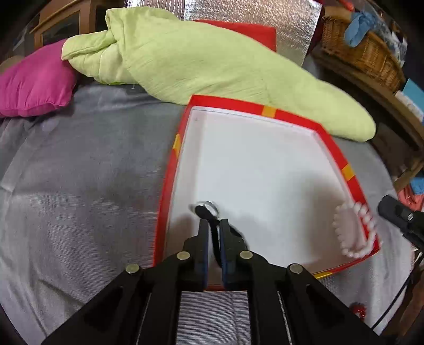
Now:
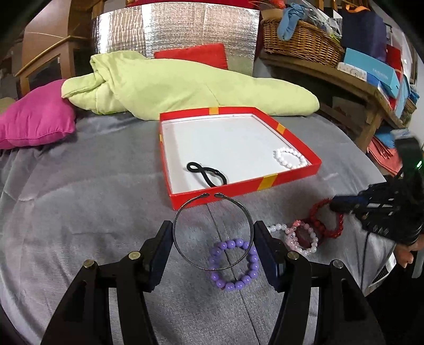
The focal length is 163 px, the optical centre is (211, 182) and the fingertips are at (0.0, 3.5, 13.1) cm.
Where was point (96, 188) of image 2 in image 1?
[69, 215]
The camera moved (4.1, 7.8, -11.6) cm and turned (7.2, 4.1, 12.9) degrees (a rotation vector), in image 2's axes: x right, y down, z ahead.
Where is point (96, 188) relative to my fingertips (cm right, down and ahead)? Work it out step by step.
Match in image 1: (69, 215)
Lens distortion: too large to triangulate
Estimated depth ≈ 22.3 cm
Right of the camera ≈ -19.2 cm
Down from the camera ≈ 1.0 cm
Offset = (right, down, depth) - fingertips = (-19.2, 1.0, 22.3) - (0.0, 3.5, 13.1) = (-19.2, -2.5, 9.2) cm
Between the fingers? no
